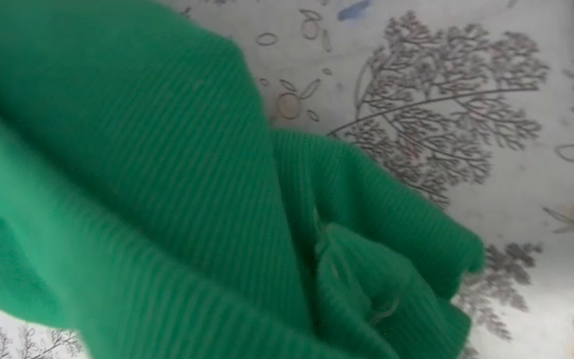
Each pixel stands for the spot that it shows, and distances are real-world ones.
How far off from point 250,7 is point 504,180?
3.86 inches

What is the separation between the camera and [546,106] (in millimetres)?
97

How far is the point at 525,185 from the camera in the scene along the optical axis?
10.6 cm

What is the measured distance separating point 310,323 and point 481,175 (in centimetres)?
7.0

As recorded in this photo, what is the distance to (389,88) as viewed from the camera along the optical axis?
0.113 m

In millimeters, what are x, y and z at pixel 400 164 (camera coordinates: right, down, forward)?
(38, -5, 120)

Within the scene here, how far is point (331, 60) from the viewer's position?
118mm

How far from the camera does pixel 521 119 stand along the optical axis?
100mm

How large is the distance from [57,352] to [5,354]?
0.051m

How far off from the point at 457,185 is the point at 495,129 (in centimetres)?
2.0

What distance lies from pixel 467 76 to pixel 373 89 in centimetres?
2.8

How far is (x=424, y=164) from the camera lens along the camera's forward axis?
11.6 centimetres

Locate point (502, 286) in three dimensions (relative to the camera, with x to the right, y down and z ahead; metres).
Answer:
(0.070, 0.032, 0.118)

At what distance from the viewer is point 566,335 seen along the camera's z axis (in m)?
0.115

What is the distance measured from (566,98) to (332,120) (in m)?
0.069

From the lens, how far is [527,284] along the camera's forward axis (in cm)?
11.5

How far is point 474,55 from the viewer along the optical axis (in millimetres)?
100

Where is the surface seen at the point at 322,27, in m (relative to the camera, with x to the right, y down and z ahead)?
(0.012, -0.047, 0.116)
